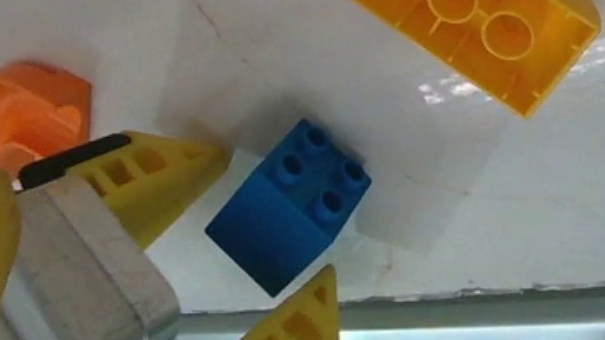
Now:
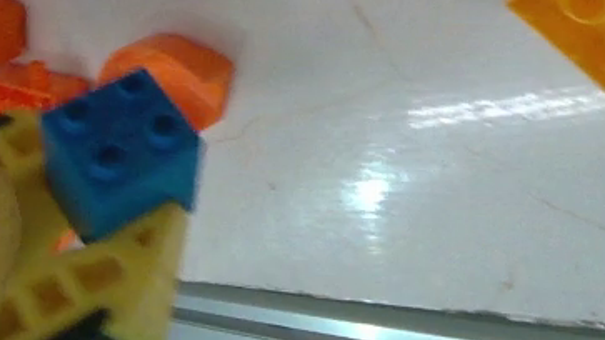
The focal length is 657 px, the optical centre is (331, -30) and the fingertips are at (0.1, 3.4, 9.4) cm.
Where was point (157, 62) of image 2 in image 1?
[9, 94]
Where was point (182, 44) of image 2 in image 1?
[33, 70]
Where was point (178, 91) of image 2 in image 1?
[36, 121]
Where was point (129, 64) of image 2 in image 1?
out of view
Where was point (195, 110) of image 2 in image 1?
[57, 138]
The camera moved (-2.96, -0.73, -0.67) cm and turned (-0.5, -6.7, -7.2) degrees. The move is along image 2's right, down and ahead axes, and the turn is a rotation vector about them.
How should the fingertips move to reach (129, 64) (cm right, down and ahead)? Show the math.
In image 1: out of view, so can't triangulate
Depth ≈ 29.8 cm
Right of the camera = (x − centre x) × depth / focal length = (129 − 331) × 29.8 / 657 = -9.2 cm
Down from the camera = (y − centre y) × depth / focal length = (64 − (-30)) × 29.8 / 657 = 4.3 cm
From the fingertips = (right, down, depth) − fingertips = (-9.2, 4.3, 29.8) − (0.1, 3.4, 9.4) = (-9.3, 0.9, 20.4) cm
If I closed now, would that point be between the fingertips? no
